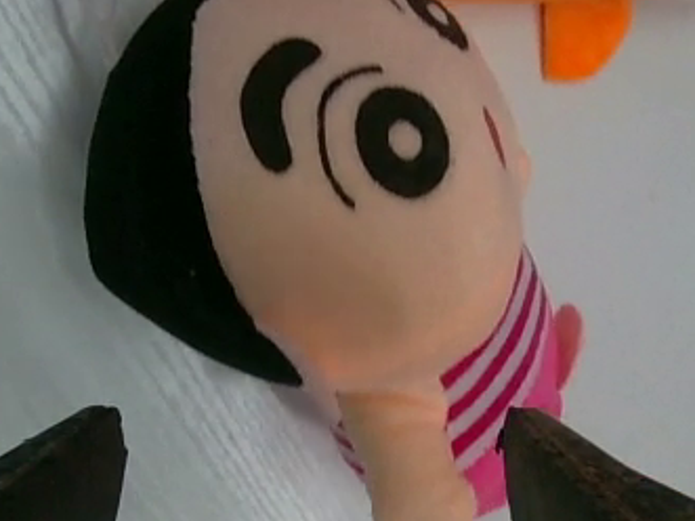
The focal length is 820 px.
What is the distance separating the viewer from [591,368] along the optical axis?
0.326 metres

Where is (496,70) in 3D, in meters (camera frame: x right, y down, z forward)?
(0.050, -0.064, 0.284)

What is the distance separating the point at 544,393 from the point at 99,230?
129 millimetres

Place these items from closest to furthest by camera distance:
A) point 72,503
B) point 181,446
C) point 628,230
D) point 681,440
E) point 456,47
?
point 72,503 < point 456,47 < point 181,446 < point 628,230 < point 681,440

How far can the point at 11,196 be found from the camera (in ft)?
0.727

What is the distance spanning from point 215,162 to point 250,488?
14.5 centimetres

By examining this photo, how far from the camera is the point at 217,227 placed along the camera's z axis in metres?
0.155

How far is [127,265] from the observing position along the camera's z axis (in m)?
0.179

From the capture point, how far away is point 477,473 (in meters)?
0.222

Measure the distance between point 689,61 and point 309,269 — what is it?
0.230 metres

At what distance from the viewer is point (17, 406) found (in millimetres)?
229

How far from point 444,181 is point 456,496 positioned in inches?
3.18

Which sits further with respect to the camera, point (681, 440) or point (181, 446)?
point (681, 440)

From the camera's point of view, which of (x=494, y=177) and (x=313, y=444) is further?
(x=313, y=444)

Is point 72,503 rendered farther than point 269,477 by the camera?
No

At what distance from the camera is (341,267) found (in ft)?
0.517

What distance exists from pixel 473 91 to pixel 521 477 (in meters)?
0.082

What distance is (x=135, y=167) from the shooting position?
174 millimetres

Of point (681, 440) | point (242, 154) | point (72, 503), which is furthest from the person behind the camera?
point (681, 440)

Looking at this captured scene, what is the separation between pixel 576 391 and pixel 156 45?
0.219 metres

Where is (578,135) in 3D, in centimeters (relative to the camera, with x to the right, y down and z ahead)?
(8.4, -4.5, 30.4)

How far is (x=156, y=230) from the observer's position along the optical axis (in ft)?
0.560

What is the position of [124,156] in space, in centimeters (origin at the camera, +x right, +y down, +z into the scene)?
(-4.7, -2.2, 17.6)
